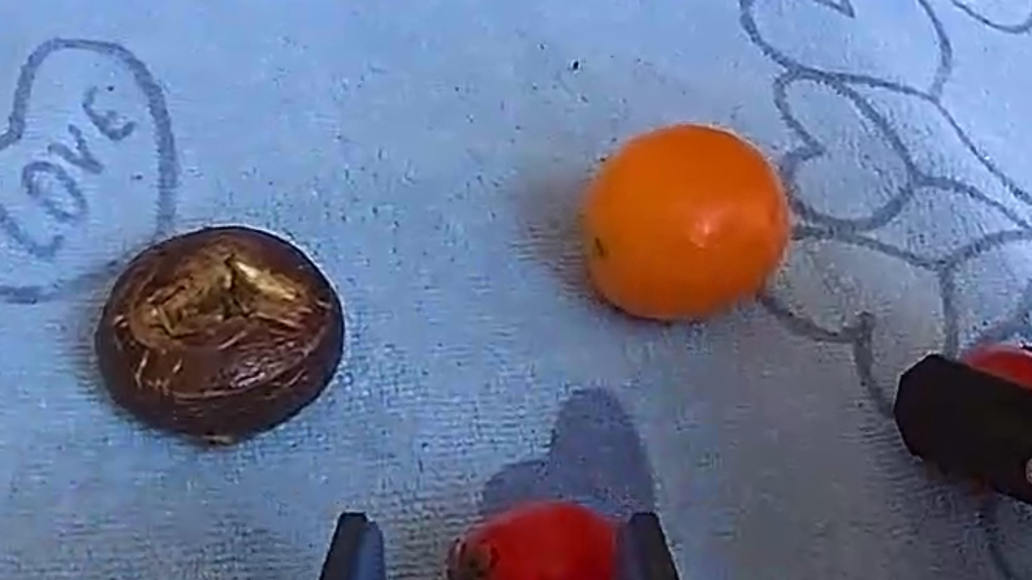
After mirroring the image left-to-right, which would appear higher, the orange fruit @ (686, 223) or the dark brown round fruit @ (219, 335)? the orange fruit
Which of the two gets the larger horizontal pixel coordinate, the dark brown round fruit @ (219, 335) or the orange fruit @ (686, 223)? the orange fruit
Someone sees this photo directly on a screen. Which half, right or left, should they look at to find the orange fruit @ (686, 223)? right
